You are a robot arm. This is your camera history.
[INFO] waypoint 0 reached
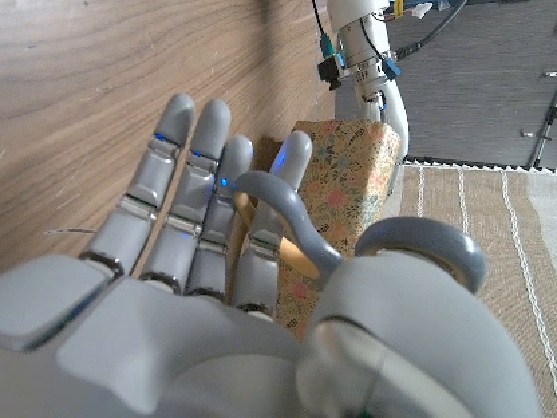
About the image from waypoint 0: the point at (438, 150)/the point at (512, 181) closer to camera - The point at (512, 181).
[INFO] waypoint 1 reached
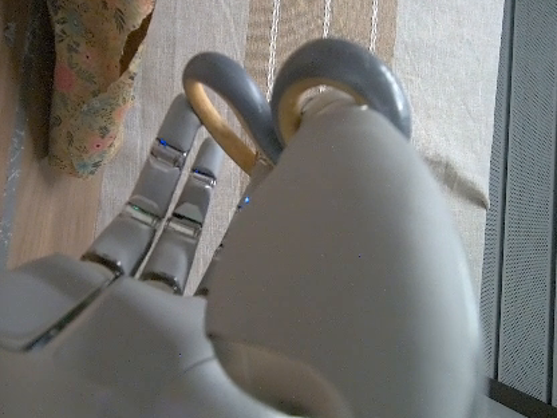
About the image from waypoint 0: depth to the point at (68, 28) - 18.8 cm.
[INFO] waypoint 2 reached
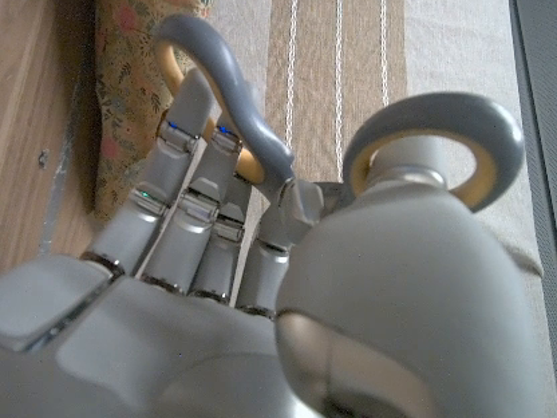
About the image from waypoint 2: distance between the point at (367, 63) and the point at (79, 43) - 60.1 cm.
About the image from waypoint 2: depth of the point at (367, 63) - 71.8 cm.
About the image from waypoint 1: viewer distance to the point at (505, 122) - 143.5 cm.
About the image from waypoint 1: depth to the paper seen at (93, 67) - 26.7 cm.
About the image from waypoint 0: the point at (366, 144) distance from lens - 40.5 cm.
